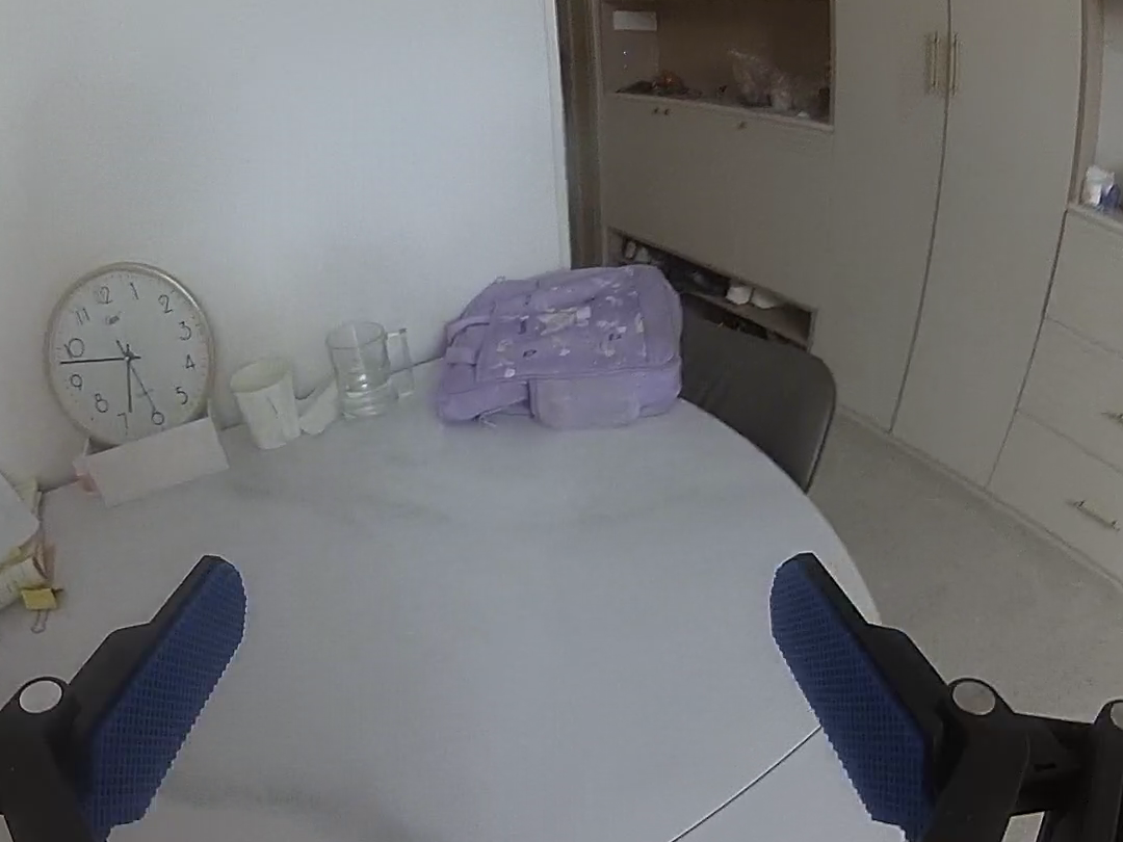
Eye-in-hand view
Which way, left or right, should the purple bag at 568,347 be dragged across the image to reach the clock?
left

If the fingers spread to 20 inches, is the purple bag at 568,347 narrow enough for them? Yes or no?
yes

